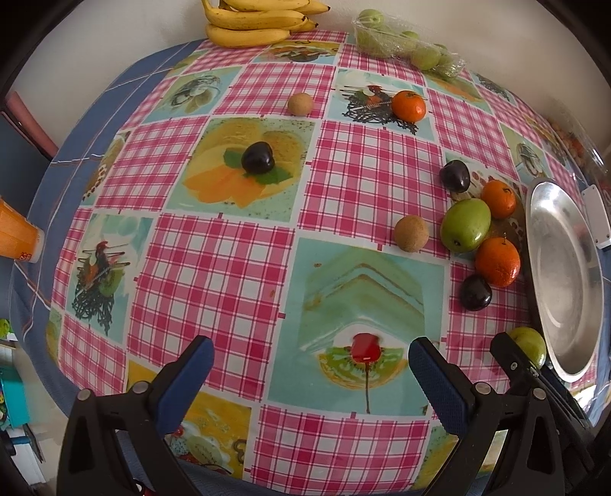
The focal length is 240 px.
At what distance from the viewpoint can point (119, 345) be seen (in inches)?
5.64

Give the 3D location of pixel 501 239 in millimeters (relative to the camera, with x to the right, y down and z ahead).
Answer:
(147, -22, 135)

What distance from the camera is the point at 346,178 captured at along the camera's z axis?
0.178 meters

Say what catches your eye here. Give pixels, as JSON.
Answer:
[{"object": "plate", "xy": [561, 275]}, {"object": "orange cup", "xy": [16, 232]}]

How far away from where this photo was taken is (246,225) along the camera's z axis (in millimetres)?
168

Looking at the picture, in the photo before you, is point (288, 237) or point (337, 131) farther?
point (337, 131)

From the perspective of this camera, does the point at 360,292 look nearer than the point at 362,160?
Yes

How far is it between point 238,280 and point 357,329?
0.286 ft

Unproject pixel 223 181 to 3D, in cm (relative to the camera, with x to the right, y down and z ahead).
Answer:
(-7.3, -7.4, 17.9)

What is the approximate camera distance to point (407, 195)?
175 mm

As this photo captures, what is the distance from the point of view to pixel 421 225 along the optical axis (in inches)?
5.57

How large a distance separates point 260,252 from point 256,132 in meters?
0.123

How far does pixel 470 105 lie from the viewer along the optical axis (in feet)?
0.698

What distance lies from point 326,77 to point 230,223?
22.1 centimetres

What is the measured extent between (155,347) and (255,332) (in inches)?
3.33

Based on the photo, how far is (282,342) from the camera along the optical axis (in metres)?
0.147

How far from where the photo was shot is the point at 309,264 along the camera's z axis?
0.160m
